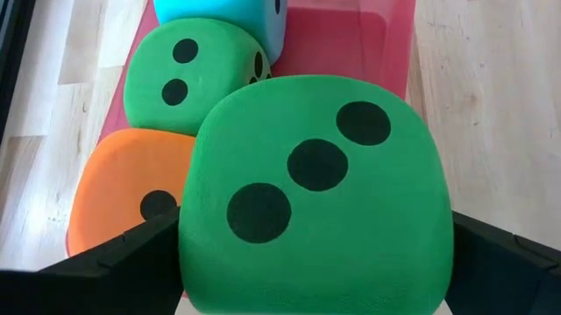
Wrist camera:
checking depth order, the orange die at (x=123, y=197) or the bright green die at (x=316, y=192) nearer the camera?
The bright green die
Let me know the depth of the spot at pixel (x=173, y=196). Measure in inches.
4 inches
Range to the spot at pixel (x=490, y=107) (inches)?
8 inches
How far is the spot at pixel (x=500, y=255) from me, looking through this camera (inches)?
3 inches
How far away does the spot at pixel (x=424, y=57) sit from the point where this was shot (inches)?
9 inches
